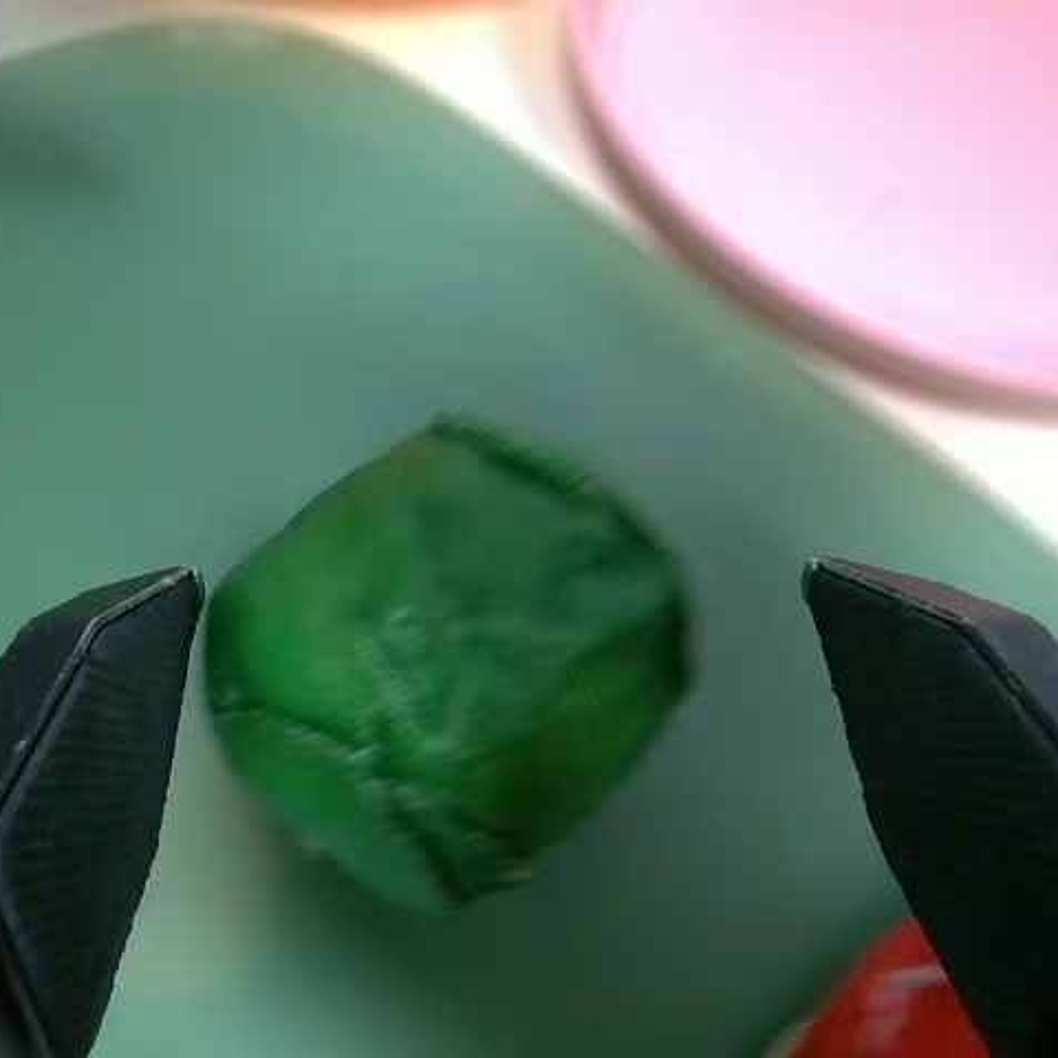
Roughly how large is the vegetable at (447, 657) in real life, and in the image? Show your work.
Actual size ≈ 5.4 cm
Opposite edges: (281, 818), (616, 495)
Size in pixels = sqrt((616 - 281)^2 + (818 - 495)^2) = 465 px
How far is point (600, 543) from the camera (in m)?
0.102
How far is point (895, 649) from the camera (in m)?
0.082
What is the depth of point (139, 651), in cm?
8.1
